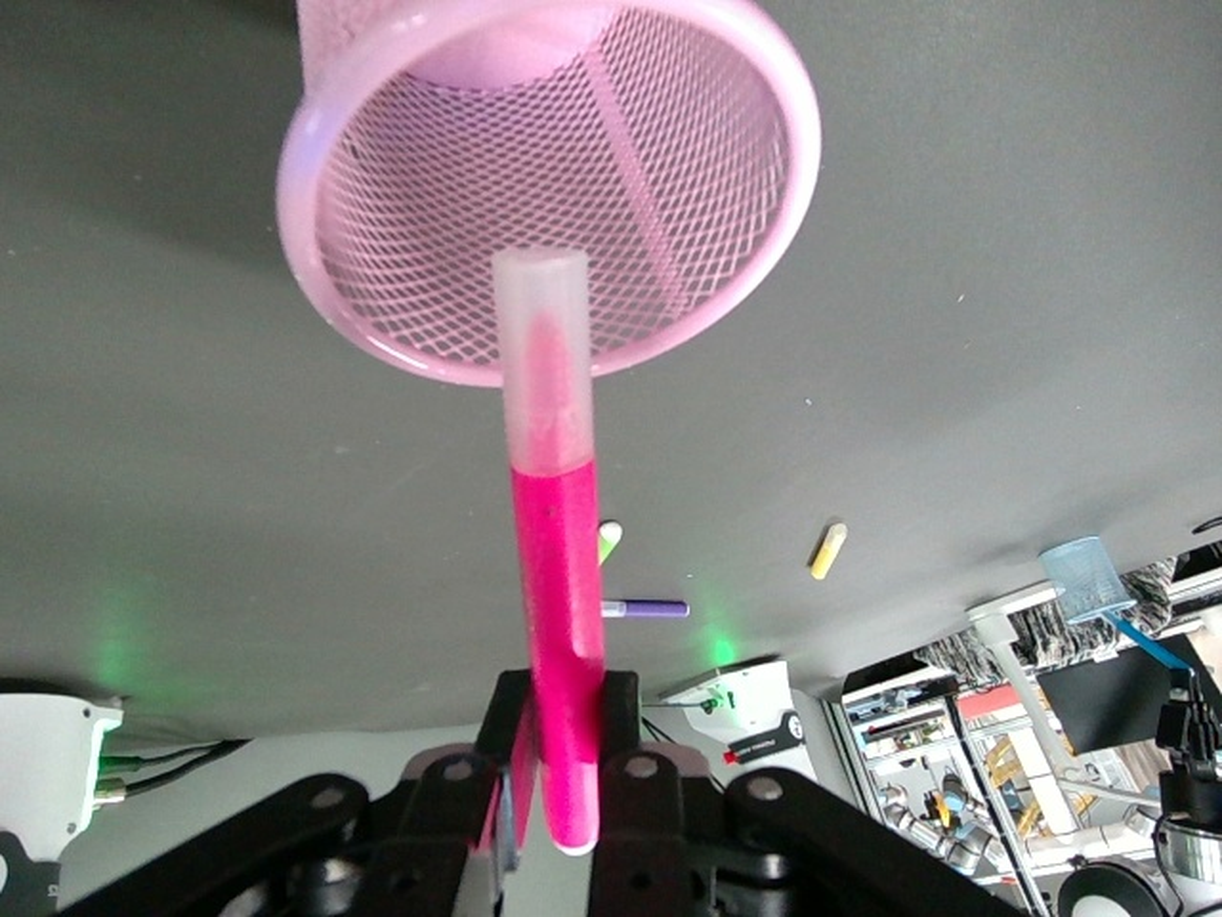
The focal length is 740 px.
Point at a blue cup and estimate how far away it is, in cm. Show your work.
Location: (1079, 568)
Edges: (1072, 543), (1102, 616)
Size in pixels = √((1102 − 1072)² + (616 − 543)²) = 79 px
True size ≈ 9.4 cm
Distance = focal length × true size / size in pixels = 740 × 9.4 / 79 = 88.1 cm
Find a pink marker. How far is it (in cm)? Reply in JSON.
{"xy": [537, 281], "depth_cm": 11.1}
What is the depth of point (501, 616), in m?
0.627
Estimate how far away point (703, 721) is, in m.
1.213
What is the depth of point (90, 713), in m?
0.548
